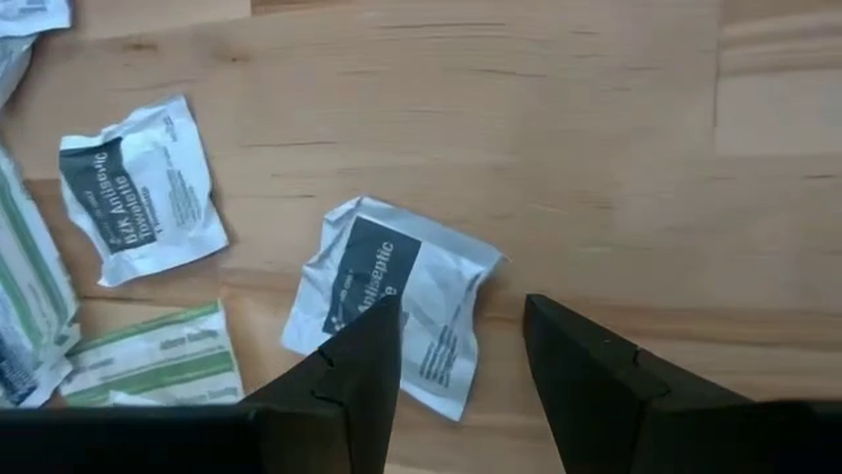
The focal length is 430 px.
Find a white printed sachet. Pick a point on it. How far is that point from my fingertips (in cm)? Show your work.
Where the fingertips would meet: at (470, 309), depth ≈ 10.9 cm
White printed sachet: at (136, 175), depth ≈ 13.1 cm
Forward = object depth − fingertip depth = 13.1 − 10.9 = 2.2 cm
Right of the fingertips ≈ -10.1 cm
Down from the fingertips ≈ -3.7 cm
Straight-line distance = √(forward² + right² + down²) = √(2.2² + (-10.1)² + (-3.7)²) = 11.0 cm
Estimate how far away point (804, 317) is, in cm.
9.1
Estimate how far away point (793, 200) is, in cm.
8.9
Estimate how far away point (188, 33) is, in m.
0.124
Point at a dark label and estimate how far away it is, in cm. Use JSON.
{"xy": [382, 250], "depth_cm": 11.4}
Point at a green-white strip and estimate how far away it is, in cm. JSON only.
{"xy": [176, 317], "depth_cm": 13.6}
